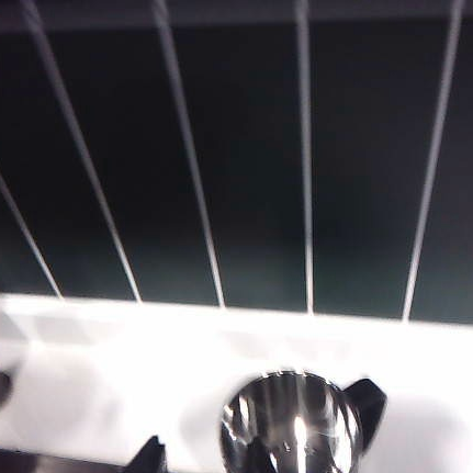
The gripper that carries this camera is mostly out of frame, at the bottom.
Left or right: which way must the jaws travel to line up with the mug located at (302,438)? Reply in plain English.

Going by the photo, right.

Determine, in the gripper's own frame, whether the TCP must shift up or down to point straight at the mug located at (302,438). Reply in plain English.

Move down.

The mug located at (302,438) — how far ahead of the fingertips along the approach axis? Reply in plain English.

About 151 mm along the axis.

